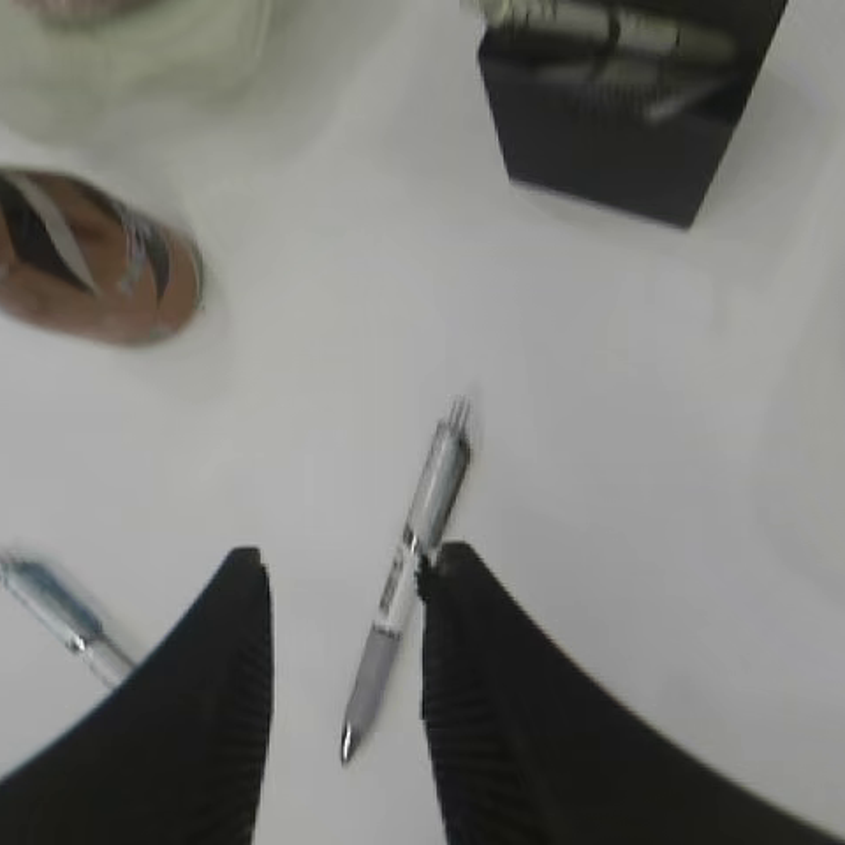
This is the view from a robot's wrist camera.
**How far away does the grey pen at pixel (449, 456) sit from the point where this was shot? Give it in inches.**
Approximately 12.8 inches

**Is the grey pen at pixel (449, 456) located at the right of the gripper, in this picture? Yes or no?**
Yes

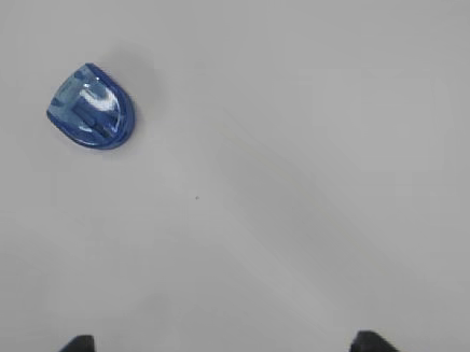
**How far away does the blue pencil sharpener sit from the point where this was shot? Give it in inches.**
Approximately 10.5 inches

**Is the blue pencil sharpener located at the right of the gripper, in this picture? Yes or no?**
No

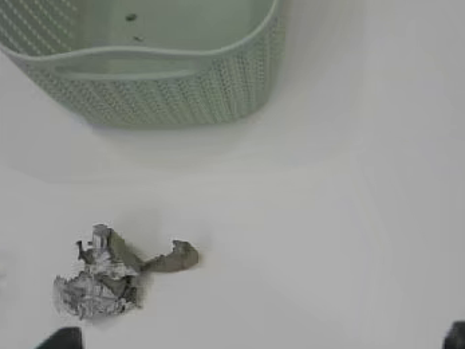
**How far away does the paper at pixel (105, 290) sit from the point where this was shot? Give it in inches.**
Approximately 13.9 inches

**Is the paper at pixel (105, 290) located at the right of the gripper, in this picture? Yes or no?**
No

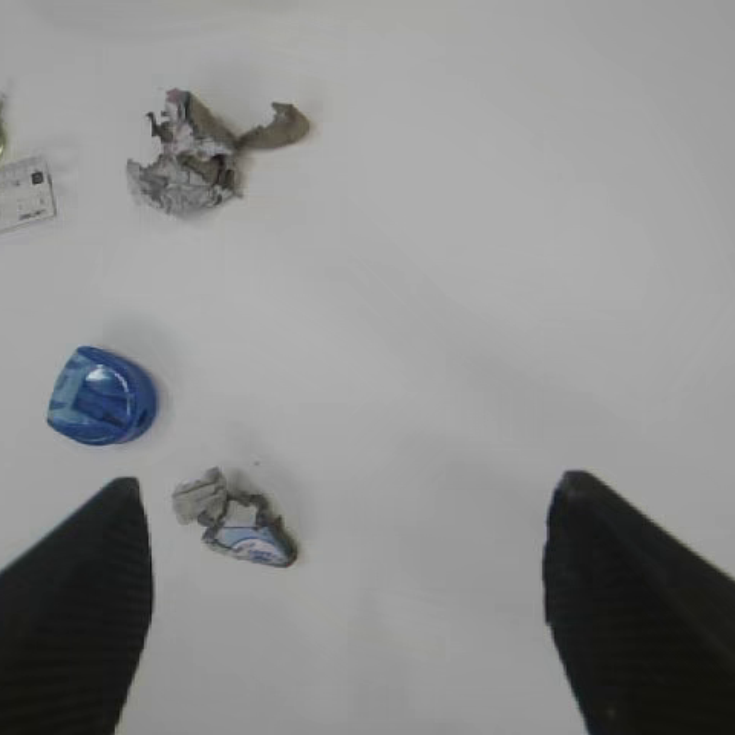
**How far away does the blue pencil sharpener sit from the point where this was shot? Give it in inches.**
Approximately 12.0 inches

**Is the blue pencil sharpener located at the right of the gripper, in this picture? Yes or no?**
No

